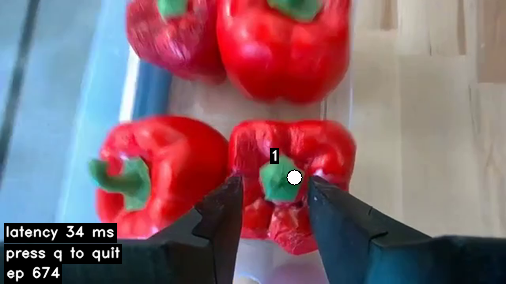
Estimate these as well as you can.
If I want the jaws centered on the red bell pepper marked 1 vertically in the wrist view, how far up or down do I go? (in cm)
0.6 cm up.
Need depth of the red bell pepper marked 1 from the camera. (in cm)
10.6 cm.
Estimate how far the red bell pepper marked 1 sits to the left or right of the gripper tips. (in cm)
0.6 cm to the right.
